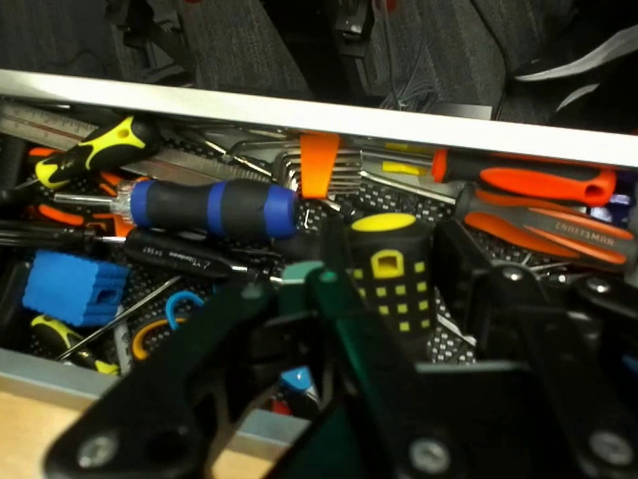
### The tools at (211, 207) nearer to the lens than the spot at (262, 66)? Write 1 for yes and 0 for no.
1

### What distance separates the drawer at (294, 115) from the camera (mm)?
306 mm.

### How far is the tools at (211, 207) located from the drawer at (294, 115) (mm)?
81 mm.

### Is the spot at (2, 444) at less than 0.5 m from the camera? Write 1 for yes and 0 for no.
1

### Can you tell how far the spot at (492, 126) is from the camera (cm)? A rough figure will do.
28 cm.

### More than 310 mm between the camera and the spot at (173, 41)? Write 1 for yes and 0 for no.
1

